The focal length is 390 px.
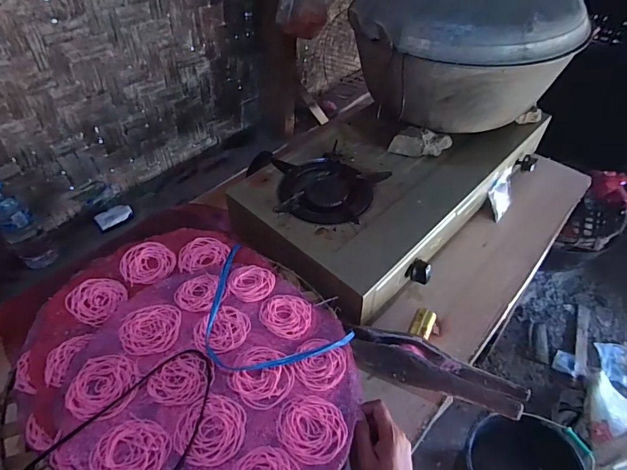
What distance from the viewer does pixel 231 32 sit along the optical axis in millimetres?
995

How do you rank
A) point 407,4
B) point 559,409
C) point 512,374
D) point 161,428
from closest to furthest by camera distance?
point 161,428 → point 407,4 → point 559,409 → point 512,374

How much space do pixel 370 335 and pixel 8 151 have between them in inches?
30.37

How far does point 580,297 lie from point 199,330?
197.8 cm

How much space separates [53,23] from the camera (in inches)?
27.64

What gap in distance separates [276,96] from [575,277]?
174.1cm

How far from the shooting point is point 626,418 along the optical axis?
4.312 feet

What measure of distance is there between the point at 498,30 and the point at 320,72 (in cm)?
78.5

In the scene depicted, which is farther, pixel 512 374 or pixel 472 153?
pixel 512 374

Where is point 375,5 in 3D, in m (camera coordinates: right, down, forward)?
(0.119, -0.438, 0.746)

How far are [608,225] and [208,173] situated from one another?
1626mm

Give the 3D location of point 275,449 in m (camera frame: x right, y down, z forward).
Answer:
(-0.045, 0.252, 0.458)

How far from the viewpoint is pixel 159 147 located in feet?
3.32

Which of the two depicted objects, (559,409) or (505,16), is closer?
(505,16)

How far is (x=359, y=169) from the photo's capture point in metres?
0.82

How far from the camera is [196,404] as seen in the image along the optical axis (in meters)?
0.48

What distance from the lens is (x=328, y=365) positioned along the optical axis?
1.771 feet

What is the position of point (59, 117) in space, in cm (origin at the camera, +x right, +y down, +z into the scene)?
(-51.5, -24.0, 79.4)

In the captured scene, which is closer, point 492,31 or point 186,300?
point 186,300

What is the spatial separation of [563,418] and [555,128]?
1451 millimetres

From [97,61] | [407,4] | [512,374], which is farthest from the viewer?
[512,374]

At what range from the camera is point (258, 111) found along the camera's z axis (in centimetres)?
121.1

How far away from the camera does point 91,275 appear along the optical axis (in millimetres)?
603
